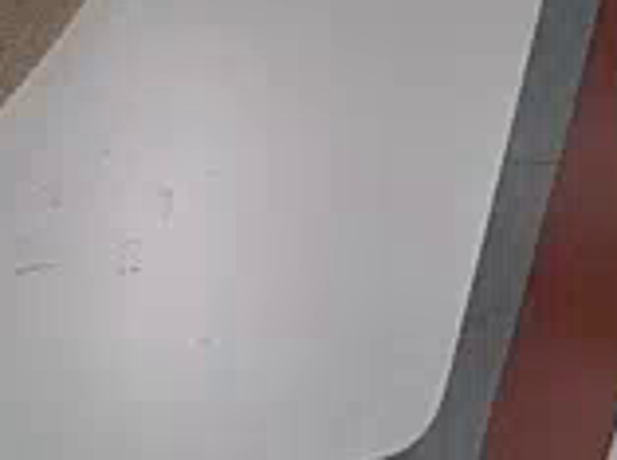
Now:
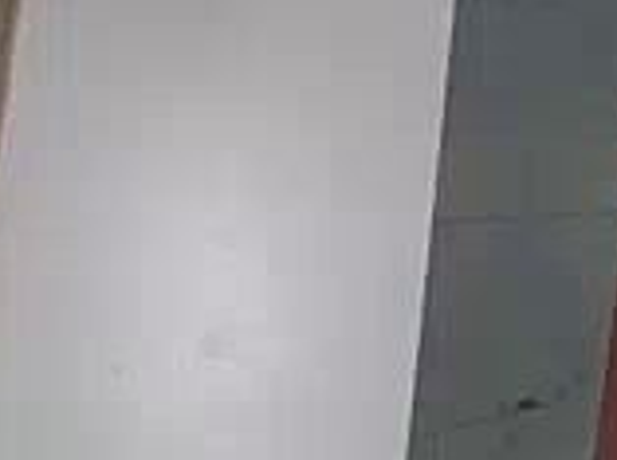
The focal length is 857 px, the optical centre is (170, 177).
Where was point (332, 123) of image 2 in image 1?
[455, 63]
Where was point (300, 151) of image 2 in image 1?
[434, 81]
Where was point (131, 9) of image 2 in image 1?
out of view
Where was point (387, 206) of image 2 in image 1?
[478, 128]
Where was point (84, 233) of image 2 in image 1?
[302, 125]
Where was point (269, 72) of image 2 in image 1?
[425, 21]
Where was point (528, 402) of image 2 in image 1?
hidden
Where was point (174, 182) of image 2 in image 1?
[358, 95]
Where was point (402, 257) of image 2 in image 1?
[482, 167]
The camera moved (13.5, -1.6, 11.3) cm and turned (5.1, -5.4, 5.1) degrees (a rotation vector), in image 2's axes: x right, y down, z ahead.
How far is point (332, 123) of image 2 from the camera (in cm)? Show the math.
Same point in image 1: (455, 63)
Lens distortion: small
Without the rotation = (455, 63) rotated by (-5.1, 5.4, -5.1) degrees = (536, 108)
Disparity in x = 536 - 332 = 204 px
Pixels from centre = 536 - 170 = 366 px
Depth = (focal length · move right - pixels from centre · move ahead) / disparity = (857 · 13.5 - 366 · 11.3) / 204 = (11569.5 - 4135.8) / 204 = 7433.7 / 204 = 36.4 cm
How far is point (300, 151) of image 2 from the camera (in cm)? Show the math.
Same point in image 1: (434, 81)
Lens distortion: small
Without the rotation = (434, 81) rotated by (-5.1, 5.4, -5.1) degrees = (516, 128)
Disparity in x = 516 - 300 = 216 px
Pixels from centre = 516 - 170 = 346 px
Depth = (focal length · move right - pixels from centre · move ahead) / disparity = (857 · 13.5 - 346 · 11.3) / 216 = (11569.5 - 3909.8) / 216 = 7659.7 / 216 = 35.5 cm
